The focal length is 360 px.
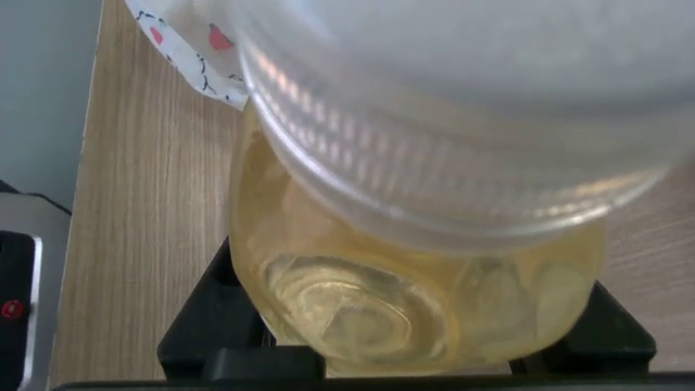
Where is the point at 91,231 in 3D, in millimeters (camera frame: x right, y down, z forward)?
(-168, 25, 231)

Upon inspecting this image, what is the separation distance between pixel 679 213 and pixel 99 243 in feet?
1.524

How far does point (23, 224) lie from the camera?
705 millimetres

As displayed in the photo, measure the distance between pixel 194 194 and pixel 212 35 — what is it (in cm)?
17.3

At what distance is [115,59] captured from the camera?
29.4cm

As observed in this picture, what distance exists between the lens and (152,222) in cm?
25.0

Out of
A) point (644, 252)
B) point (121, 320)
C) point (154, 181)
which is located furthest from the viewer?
point (644, 252)

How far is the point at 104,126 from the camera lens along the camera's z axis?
265 millimetres

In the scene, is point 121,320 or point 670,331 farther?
point 670,331

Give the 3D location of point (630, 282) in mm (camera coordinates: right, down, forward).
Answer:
(273, 87, 342)

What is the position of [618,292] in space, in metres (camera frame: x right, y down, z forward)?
(0.267, 0.098, 0.350)

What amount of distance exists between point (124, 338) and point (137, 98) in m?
0.184

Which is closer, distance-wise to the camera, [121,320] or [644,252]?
[121,320]

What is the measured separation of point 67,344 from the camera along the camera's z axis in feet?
0.656

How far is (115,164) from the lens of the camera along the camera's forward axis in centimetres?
25.6

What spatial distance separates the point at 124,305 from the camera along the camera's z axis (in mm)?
220

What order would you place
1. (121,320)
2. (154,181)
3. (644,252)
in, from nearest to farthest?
(121,320) → (154,181) → (644,252)

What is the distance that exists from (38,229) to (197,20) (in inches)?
27.34

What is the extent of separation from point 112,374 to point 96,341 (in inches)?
0.92

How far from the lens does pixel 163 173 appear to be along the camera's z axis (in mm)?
269

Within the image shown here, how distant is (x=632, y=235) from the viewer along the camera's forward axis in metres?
0.343

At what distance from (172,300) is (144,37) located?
0.236 meters
